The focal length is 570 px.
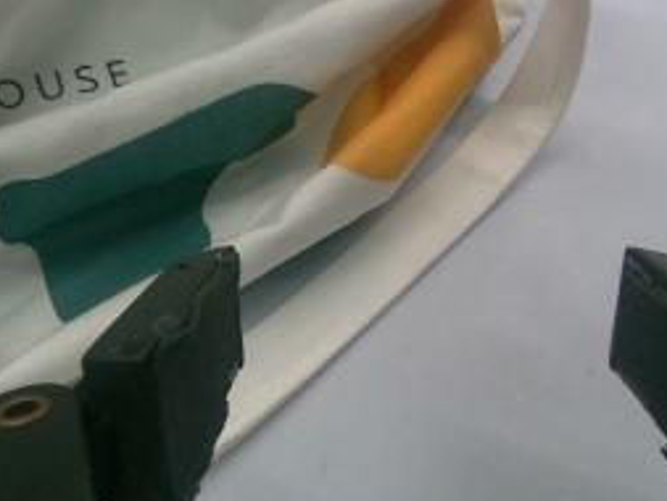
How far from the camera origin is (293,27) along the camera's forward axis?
0.167 m

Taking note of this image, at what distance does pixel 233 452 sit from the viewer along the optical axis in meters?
0.148

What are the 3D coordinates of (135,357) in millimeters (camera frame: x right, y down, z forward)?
(-23, 13, 69)

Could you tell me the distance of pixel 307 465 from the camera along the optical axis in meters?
0.143

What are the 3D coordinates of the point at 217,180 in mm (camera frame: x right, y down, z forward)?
(-37, -23, 191)

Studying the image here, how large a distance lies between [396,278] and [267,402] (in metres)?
0.051

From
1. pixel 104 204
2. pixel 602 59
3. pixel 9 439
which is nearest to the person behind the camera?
pixel 9 439

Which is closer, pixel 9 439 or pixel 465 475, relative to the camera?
pixel 9 439

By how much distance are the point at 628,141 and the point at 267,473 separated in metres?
0.159

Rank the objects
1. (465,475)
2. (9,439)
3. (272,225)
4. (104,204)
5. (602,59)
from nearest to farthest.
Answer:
(9,439) → (465,475) → (272,225) → (104,204) → (602,59)

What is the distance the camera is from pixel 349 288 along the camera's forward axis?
169 mm

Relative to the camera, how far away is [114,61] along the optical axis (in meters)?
0.194

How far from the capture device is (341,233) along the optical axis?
0.182 meters

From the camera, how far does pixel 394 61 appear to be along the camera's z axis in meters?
0.188

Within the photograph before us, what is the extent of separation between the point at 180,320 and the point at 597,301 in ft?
0.410

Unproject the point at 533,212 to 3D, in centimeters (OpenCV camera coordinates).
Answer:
(6.5, -1.2, 18.0)

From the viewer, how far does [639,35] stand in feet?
0.741

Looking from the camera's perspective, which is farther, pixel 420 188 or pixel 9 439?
pixel 420 188

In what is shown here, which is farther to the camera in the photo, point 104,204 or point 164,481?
point 104,204

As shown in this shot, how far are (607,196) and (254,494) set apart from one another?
138 millimetres

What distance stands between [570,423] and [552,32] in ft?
0.405

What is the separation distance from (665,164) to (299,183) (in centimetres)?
12.4

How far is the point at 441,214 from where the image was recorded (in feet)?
0.589
